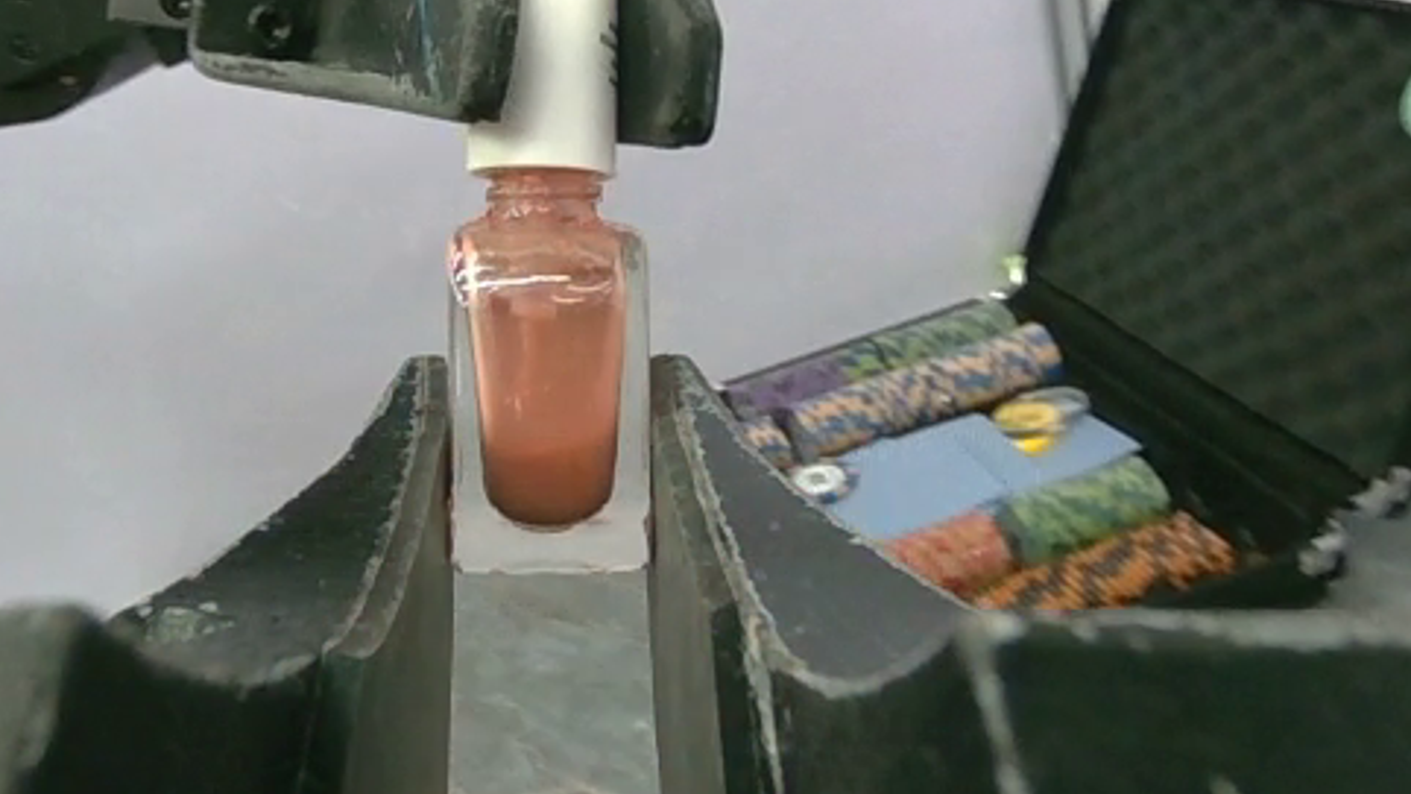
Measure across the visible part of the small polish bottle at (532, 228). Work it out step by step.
True span ≈ 1.6 cm
Edge pixels: (460, 230), (621, 227)
Span in the image = sqrt((621 - 460)^2 + (230 - 227)^2) = 161 px
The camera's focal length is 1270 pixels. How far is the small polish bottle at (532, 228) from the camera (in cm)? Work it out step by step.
Depth = focal length * true span / span in the image = 1270 * 1.6 / 161 = 12.6 cm
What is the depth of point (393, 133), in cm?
76.5
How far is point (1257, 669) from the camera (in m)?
0.034
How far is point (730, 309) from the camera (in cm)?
89.0
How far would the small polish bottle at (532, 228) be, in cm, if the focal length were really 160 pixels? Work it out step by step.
Depth = focal length * true span / span in the image = 160 * 1.6 / 161 = 1.6 cm
